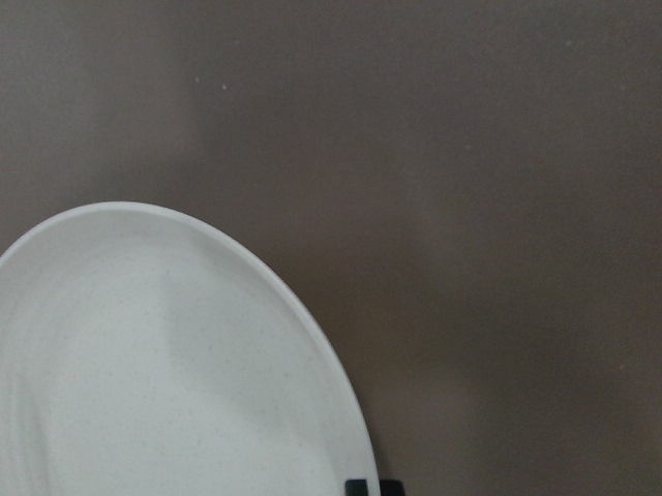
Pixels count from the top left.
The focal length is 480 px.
Input: Depth reading at the spot at pixel (270, 51)?
Output: 205 mm
Input: depth from camera for the spot at pixel (471, 330)
Output: 189 mm
Input: How far does the camera sit from the spot at pixel (426, 119)?
Output: 186 mm
